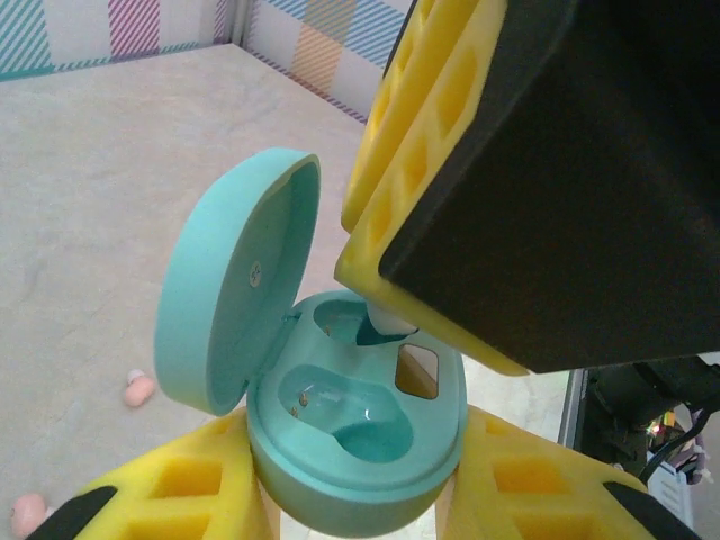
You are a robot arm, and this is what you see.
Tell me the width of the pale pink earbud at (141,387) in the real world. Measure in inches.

0.7 in

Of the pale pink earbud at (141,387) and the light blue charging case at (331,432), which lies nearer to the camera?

The light blue charging case

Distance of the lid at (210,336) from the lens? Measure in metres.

0.058 m

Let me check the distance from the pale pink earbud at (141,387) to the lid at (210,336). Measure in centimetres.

29.0 cm

